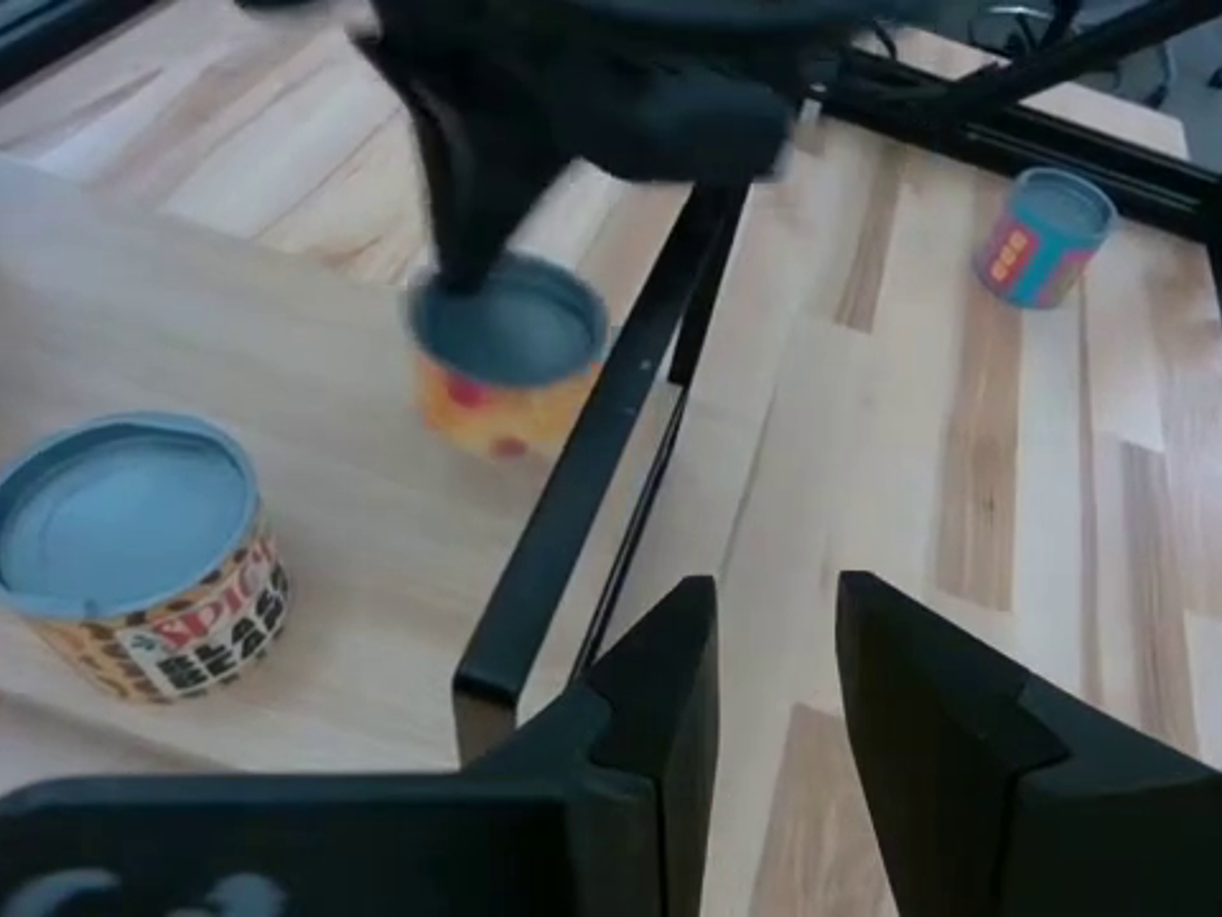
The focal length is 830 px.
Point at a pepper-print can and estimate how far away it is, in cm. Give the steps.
Location: (118, 543)
Edge pixels: (35, 448), (264, 654)
Size in pixels = √((264 − 35)² + (654 − 448)²) = 308 px
Real size ≈ 8.2 cm
Depth = focal length × real size ÷ size in pixels = 830 × 8.2 ÷ 308 = 22.1 cm
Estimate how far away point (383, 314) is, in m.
0.348
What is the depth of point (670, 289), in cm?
19.2
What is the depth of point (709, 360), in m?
0.432
